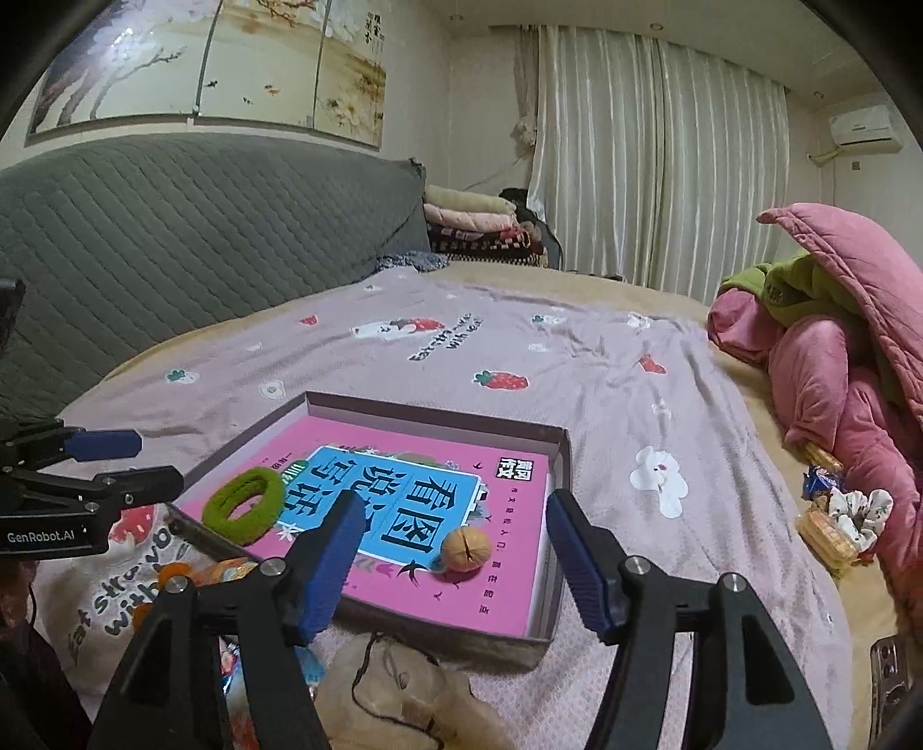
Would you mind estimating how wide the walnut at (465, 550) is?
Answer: 3.0 cm
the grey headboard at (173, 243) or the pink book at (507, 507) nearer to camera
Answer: the pink book
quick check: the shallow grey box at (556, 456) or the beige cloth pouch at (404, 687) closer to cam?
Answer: the beige cloth pouch
